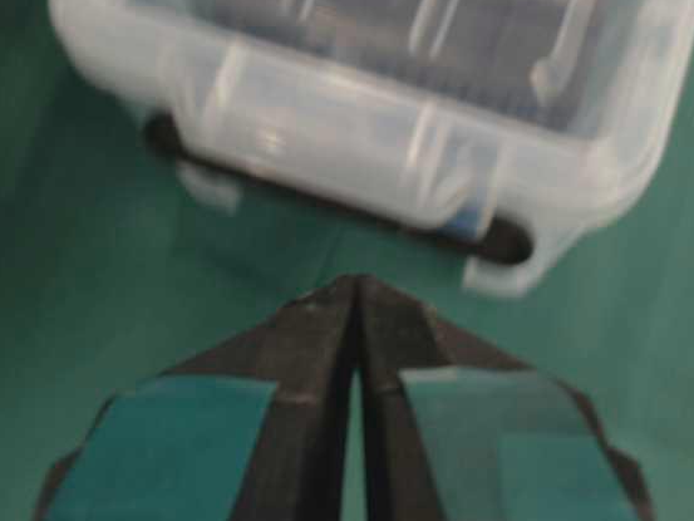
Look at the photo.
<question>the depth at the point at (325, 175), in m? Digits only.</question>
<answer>0.251</answer>
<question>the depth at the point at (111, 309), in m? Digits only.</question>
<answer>0.397</answer>
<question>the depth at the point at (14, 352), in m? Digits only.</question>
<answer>0.394</answer>
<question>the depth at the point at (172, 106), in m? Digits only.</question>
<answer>0.257</answer>
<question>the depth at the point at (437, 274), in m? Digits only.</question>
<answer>0.398</answer>
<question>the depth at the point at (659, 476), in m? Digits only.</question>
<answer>0.372</answer>
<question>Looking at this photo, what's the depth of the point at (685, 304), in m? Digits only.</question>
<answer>0.391</answer>
